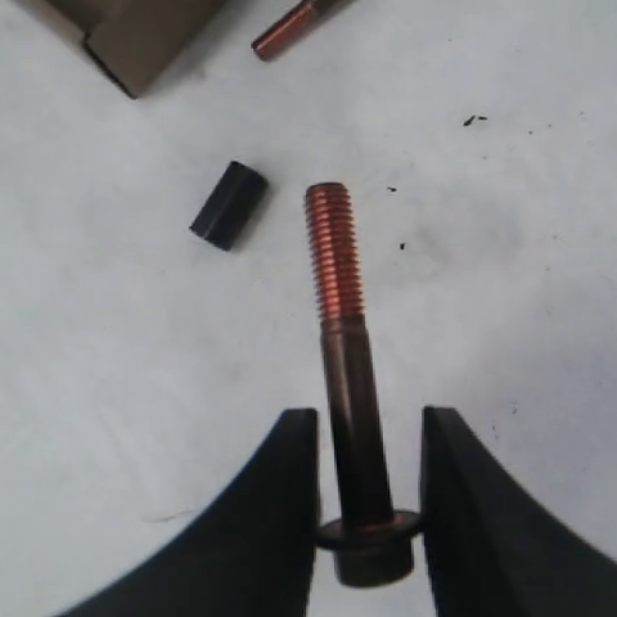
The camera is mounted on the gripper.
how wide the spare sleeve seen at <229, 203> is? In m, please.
The physical width of the spare sleeve seen at <229, 203> comes out to 0.018 metres.
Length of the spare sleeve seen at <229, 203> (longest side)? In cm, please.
The longest side of the spare sleeve seen at <229, 203> is approximately 3.3 centimetres.
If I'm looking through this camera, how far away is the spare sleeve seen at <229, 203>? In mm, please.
The distance between the lens and the spare sleeve seen at <229, 203> is 243 millimetres.
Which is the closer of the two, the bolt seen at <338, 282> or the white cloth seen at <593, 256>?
Comparing how far the bolt seen at <338, 282> and the white cloth seen at <593, 256> are from the camera, the nearer is the bolt.
